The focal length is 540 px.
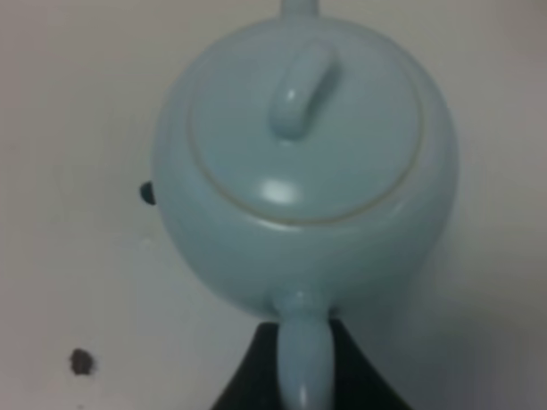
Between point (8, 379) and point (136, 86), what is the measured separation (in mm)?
131

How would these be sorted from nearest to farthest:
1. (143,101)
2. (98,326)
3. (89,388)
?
(89,388), (98,326), (143,101)

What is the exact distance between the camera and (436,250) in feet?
0.714

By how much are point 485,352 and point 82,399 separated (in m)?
0.155

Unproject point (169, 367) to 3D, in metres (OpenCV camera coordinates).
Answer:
(-0.039, 0.060, 0.199)

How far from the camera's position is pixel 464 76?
0.252 m

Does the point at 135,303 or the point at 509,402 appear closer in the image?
the point at 509,402

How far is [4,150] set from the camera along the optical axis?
23.3 cm

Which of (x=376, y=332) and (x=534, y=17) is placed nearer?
(x=376, y=332)

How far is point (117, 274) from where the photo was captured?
0.213 meters

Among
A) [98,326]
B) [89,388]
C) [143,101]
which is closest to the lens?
[89,388]

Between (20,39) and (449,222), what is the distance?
210 mm

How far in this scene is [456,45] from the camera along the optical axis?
10.19 inches

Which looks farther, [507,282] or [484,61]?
[484,61]

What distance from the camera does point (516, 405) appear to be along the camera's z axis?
0.105 meters

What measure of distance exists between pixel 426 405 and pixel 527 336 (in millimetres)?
105

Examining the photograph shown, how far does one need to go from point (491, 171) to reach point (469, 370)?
8.5 cm

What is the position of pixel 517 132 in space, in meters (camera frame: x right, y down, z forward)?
(0.108, -0.032, 0.242)

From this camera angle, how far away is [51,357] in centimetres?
19.9

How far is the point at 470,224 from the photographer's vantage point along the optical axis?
0.735 feet

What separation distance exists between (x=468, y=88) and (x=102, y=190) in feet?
0.558

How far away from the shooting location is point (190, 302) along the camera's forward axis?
0.208 m

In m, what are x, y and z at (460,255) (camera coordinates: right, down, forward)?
(0.076, 0.020, 0.218)
